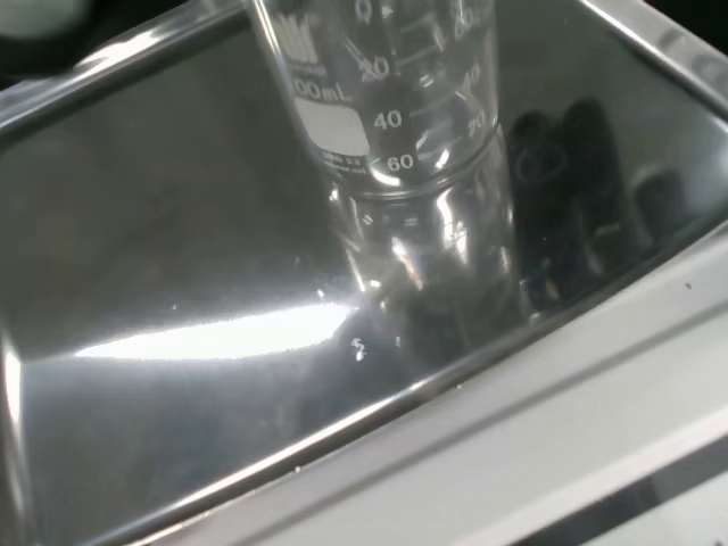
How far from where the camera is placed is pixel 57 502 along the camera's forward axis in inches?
5.79

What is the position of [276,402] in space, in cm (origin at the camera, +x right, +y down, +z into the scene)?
(-1.9, 2.8, 14.9)

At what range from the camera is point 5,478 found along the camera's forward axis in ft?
0.498

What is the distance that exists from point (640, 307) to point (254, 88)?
0.420ft

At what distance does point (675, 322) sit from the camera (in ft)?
0.492

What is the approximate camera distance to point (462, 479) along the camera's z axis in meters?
0.141

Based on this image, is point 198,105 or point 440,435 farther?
point 198,105

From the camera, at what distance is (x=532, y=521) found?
135 mm

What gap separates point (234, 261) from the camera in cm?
17.5

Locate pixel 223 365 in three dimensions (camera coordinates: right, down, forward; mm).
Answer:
(-33, 21, 157)

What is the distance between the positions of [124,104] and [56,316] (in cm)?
7.8

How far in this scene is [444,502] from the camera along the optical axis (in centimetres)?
13.9

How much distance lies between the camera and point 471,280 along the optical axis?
0.510ft

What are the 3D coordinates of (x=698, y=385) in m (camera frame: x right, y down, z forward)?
(0.067, 0.023, 0.143)

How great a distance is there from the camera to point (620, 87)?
0.579 ft

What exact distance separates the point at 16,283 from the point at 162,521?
8.4cm

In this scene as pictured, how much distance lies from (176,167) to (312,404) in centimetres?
8.9

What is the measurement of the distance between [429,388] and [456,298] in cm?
2.2

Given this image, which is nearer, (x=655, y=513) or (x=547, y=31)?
(x=655, y=513)

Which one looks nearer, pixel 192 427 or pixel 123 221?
pixel 192 427
